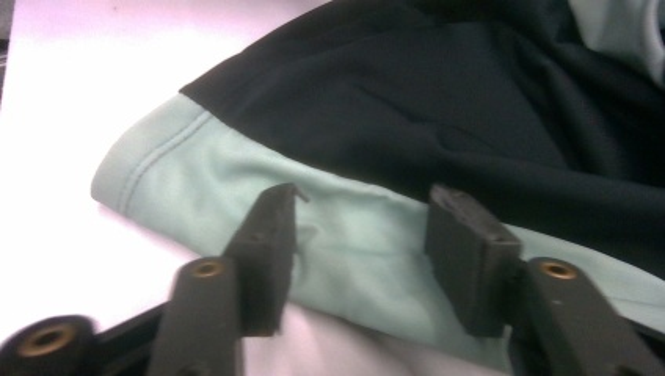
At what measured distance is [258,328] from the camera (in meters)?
0.071

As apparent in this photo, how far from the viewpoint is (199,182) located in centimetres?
11.5

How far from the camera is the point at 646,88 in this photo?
0.115 metres

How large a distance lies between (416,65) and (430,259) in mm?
88

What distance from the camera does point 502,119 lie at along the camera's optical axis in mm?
129

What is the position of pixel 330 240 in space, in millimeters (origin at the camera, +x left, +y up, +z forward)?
(1, -16, 103)

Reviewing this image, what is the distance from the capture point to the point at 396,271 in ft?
0.314

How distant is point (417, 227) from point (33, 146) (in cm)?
15.1

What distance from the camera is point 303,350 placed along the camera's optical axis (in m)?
0.101

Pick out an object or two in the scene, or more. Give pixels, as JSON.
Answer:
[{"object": "mint-green hem band", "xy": [345, 235]}]

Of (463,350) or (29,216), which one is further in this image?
(29,216)

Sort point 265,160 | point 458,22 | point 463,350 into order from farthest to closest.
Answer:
point 458,22 > point 265,160 > point 463,350

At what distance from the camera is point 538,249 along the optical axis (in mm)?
101

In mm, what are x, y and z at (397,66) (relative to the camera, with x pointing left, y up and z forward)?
(-27, 51, 142)

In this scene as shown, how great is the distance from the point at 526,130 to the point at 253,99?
0.103 m

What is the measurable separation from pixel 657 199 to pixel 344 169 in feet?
0.303

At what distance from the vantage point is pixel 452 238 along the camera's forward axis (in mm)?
82

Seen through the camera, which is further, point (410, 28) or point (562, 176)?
point (410, 28)
